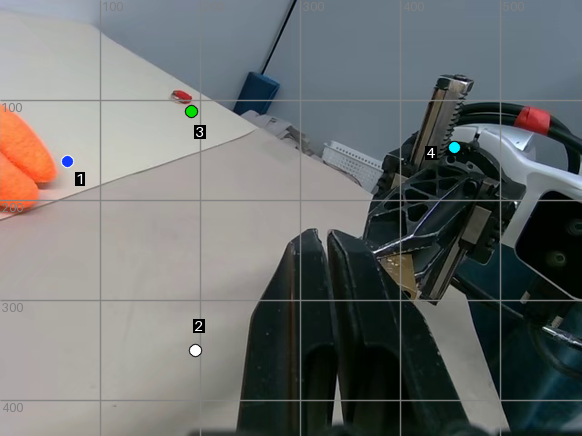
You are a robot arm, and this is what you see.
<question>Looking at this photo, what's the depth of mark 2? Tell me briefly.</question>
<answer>20.9 cm or so.</answer>
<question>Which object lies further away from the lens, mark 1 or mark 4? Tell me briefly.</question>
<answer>Mark 1 lies farther out.</answer>
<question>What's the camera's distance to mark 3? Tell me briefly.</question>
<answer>Around 57.9 cm.</answer>
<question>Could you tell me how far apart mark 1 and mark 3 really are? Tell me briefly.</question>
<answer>Straight line: 30.5 cm.</answer>
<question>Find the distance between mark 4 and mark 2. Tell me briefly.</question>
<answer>Close to 18.1 cm.</answer>
